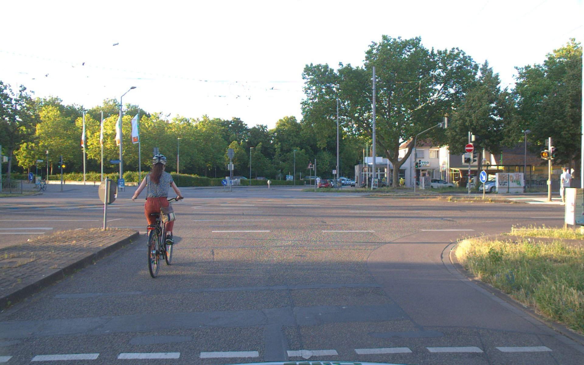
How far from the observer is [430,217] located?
56.8 feet

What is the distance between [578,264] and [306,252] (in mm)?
4892

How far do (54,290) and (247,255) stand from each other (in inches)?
148

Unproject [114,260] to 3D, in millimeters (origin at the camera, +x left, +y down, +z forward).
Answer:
(3224, 1366, 8710)

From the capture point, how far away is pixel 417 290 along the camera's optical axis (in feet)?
22.3

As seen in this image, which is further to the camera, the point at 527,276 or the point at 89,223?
the point at 89,223

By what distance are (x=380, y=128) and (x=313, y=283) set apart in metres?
48.8

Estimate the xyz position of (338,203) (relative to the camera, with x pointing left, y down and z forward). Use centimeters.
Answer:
(-199, 110, 2315)

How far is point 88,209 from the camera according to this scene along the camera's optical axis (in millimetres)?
19193

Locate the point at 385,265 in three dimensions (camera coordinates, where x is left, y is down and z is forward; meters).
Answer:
(-1.56, 1.44, 8.62)

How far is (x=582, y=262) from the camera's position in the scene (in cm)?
836

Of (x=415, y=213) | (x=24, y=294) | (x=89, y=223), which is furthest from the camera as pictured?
(x=415, y=213)

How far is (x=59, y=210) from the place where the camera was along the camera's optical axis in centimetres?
1844

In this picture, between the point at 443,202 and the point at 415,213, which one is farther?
the point at 443,202

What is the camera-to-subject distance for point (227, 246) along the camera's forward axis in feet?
34.6

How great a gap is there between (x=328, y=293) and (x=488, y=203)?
65.1ft

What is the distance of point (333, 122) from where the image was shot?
54502mm

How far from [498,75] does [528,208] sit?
31.6 meters

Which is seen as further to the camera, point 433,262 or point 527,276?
point 433,262

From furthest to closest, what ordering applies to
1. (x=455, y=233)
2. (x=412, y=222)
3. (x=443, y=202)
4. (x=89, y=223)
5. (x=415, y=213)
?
(x=443, y=202)
(x=415, y=213)
(x=412, y=222)
(x=89, y=223)
(x=455, y=233)

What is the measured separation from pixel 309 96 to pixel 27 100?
30079mm

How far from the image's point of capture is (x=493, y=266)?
26.7 feet

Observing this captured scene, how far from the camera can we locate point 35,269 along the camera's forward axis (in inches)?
282
